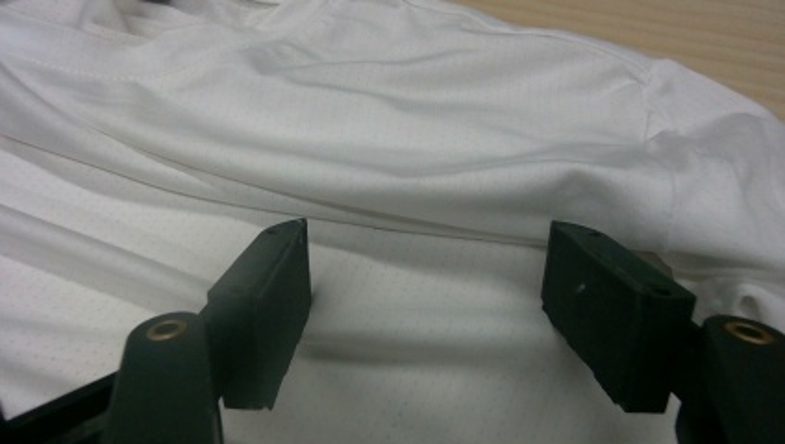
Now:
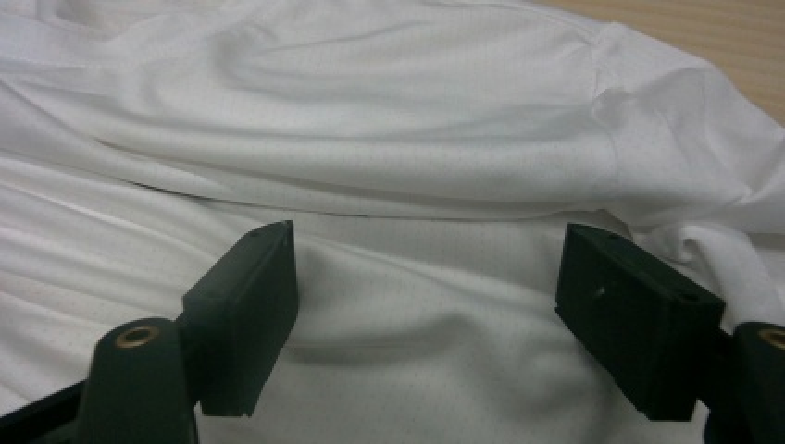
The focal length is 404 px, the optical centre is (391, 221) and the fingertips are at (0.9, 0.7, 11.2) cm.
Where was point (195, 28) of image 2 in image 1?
[228, 41]
